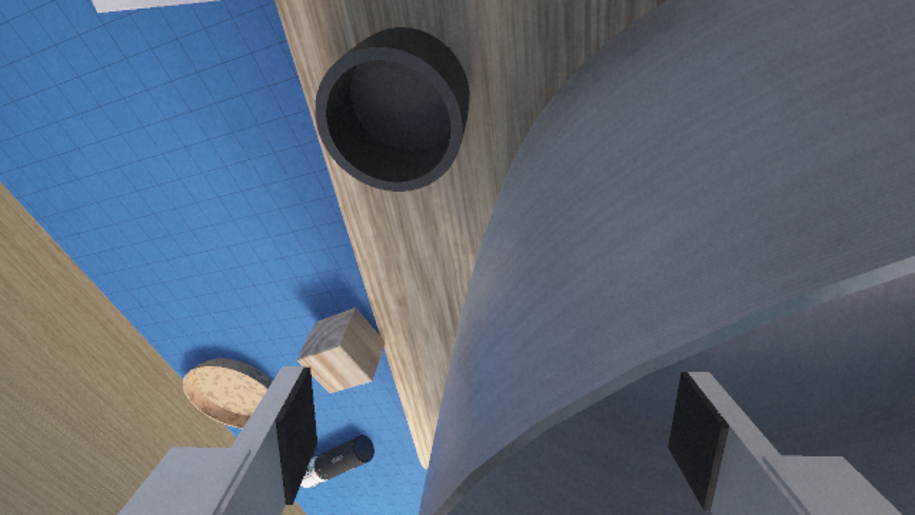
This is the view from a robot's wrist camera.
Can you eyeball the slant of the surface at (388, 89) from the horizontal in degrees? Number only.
0
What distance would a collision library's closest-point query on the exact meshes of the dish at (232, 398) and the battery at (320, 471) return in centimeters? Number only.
4
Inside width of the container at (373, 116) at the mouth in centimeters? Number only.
4
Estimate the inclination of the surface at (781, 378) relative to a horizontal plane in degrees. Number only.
0
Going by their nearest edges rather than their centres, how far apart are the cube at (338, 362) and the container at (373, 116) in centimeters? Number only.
10
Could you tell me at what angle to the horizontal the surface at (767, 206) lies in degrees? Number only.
90
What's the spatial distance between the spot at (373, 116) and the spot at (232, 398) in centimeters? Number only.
23
